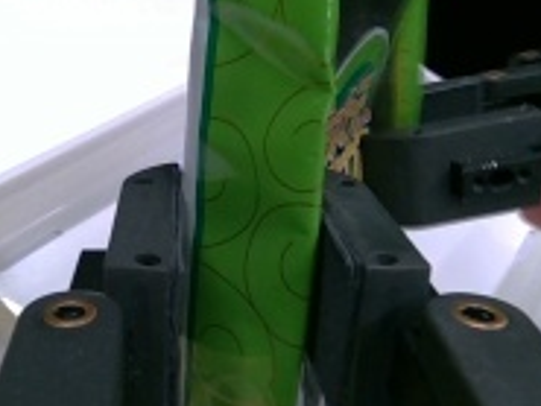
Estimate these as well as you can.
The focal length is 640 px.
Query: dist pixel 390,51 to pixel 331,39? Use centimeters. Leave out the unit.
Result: 7.0
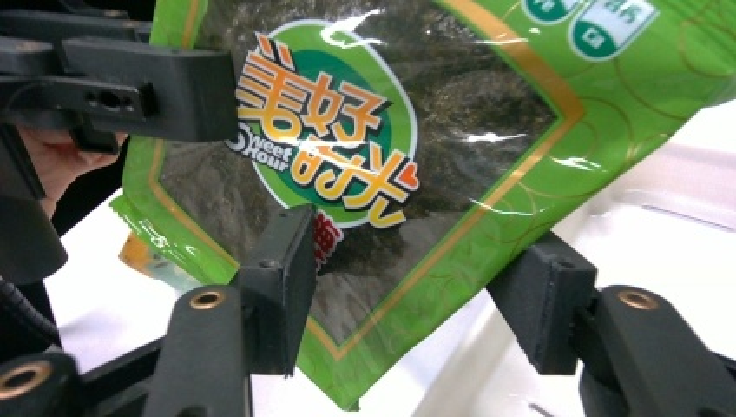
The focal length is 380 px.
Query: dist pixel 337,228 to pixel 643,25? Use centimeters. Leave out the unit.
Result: 7.8
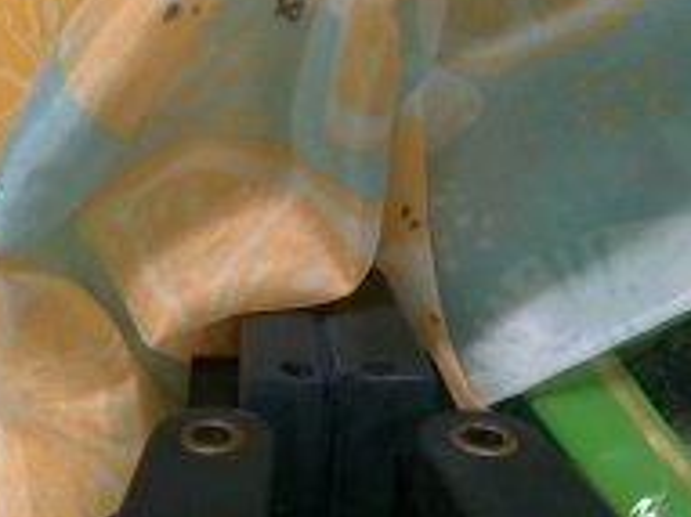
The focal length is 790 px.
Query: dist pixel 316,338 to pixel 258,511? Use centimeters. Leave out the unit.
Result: 2.7
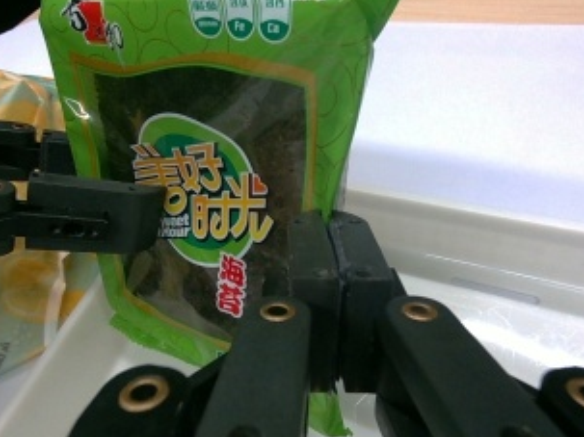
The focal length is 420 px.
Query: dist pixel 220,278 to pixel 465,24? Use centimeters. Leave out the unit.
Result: 28.0
